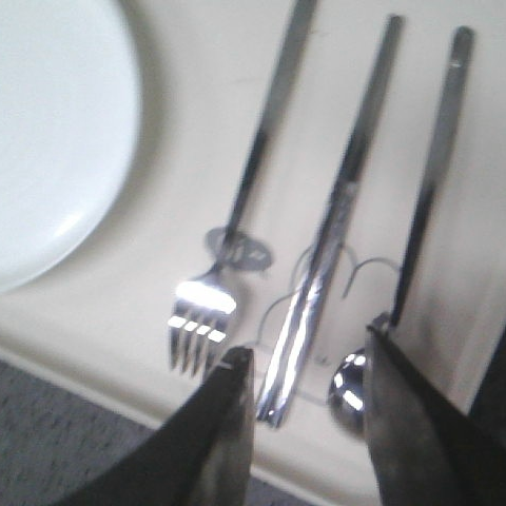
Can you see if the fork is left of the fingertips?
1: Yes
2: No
1
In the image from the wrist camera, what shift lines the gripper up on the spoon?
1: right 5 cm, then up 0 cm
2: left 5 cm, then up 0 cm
1
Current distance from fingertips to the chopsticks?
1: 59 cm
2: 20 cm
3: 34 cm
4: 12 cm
4
